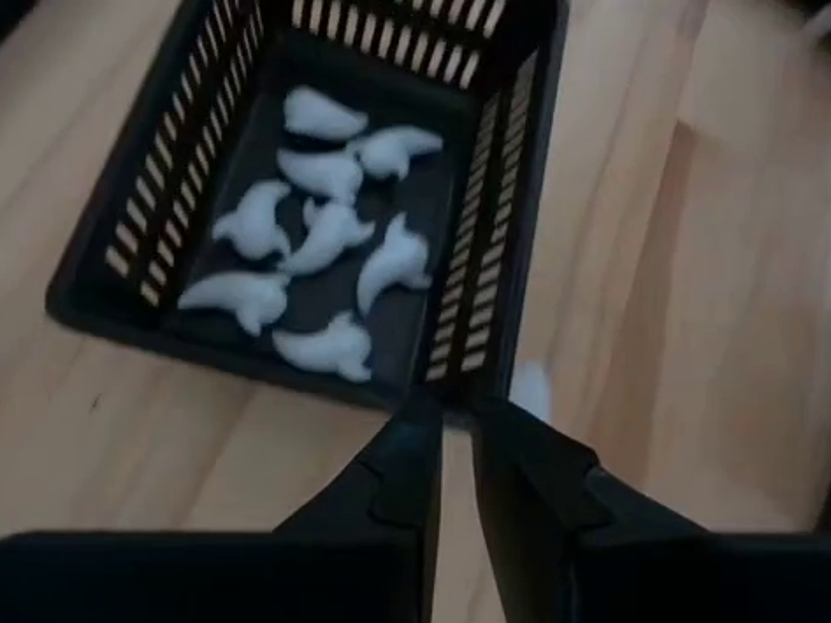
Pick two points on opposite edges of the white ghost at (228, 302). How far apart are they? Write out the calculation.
Actual size ~ 3.3 cm
Opposite edges: (180, 299), (285, 306)
Apparent size = sqrt((285 - 180)**2 + (306 - 299)**2) = 105 px
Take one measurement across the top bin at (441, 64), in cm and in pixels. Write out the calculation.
Actual size ~ 11.3 cm
Opposite edges: (115, 148), (537, 214)
Apparent size = sqrt((537 - 115)**2 + (214 - 148)**2) = 427 px
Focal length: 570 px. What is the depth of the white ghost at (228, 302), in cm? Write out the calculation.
Distance = focal length * actual size / apparent size = 570 * 3.3 / 105 = 17.9 cm
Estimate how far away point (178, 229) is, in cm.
17.8
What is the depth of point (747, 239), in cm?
25.6
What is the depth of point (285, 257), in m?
0.195
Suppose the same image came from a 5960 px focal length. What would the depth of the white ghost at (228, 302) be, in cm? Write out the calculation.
Distance = focal length * actual size / apparent size = 5960 * 3.3 / 105 = 187.3 cm
